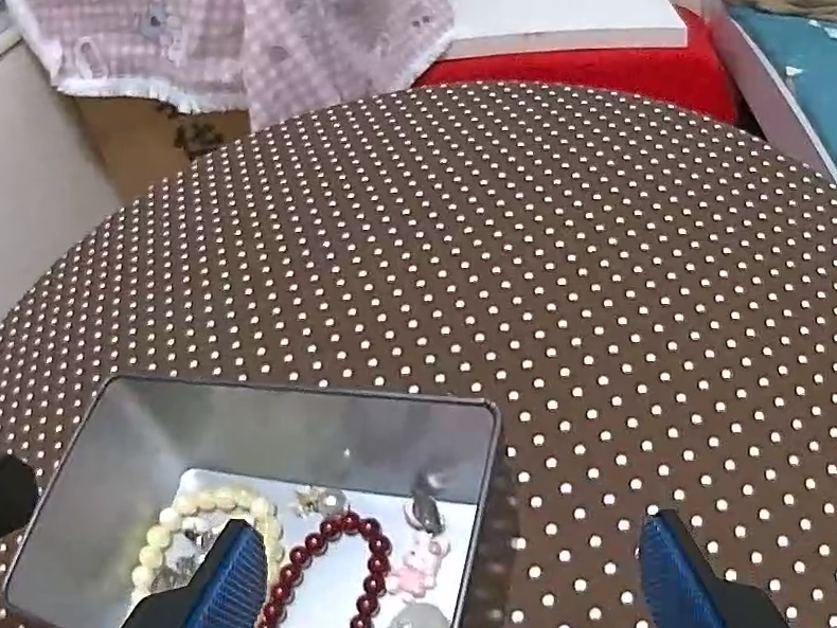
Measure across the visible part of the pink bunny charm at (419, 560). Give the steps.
Physical size ≈ 2.3 cm
Opposite edges: (404, 594), (430, 536)
Size in pixels = √((430 - 404)² + (594 - 536)²) = 64 px
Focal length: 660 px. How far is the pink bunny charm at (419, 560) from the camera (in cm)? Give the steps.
Depth = focal length · physical size / size in pixels = 660 · 2.3 / 64 = 23.7 cm
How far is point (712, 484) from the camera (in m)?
0.226
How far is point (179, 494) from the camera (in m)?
0.256
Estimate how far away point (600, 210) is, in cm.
33.4
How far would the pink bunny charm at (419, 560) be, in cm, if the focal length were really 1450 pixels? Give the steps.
Depth = focal length · physical size / size in pixels = 1450 · 2.3 / 64 = 52.1 cm
